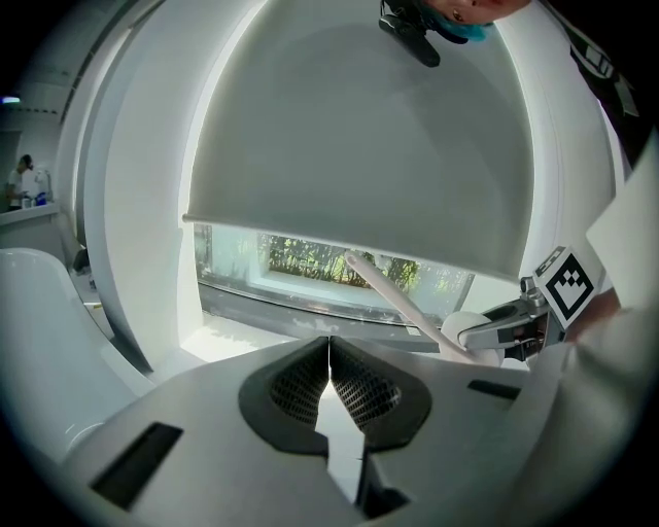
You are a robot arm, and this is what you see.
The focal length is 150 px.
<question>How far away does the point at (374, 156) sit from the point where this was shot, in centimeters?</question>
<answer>about 20.9cm</answer>
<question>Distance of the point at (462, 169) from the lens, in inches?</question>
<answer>about 7.7in</answer>
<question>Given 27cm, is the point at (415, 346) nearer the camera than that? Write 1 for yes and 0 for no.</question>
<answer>0</answer>
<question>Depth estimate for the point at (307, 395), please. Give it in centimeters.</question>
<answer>about 7.7cm</answer>
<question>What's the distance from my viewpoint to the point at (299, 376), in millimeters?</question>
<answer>about 71mm</answer>
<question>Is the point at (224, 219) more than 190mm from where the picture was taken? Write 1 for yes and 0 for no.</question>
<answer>1</answer>
